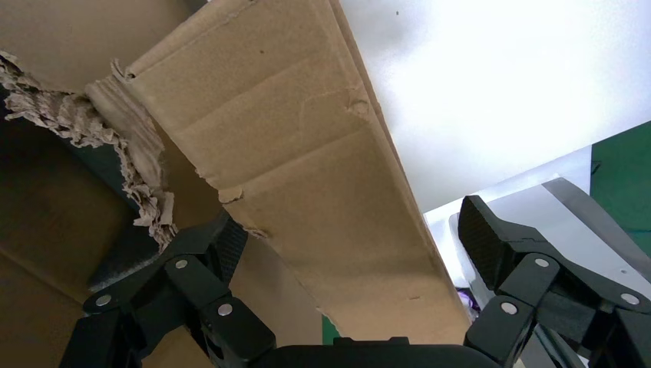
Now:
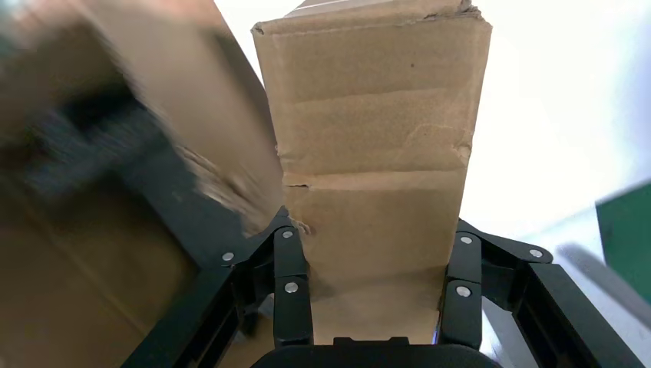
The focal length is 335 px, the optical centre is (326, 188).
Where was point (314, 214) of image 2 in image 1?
moved
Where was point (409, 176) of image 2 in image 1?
moved
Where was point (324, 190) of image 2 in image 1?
moved
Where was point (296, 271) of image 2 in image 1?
on the gripper
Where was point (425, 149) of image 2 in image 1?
moved
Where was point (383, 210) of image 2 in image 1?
moved
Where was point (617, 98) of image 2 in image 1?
out of view
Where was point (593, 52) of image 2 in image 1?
out of view
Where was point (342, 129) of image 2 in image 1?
moved
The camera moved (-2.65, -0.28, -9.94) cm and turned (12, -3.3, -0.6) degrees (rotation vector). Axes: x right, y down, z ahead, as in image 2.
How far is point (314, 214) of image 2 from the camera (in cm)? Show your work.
Match in image 1: it moved, so can't triangulate
Depth ~ 10.3 cm
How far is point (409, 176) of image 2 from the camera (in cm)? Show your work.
Match in image 1: it moved, so can't triangulate
Depth ~ 9.4 cm
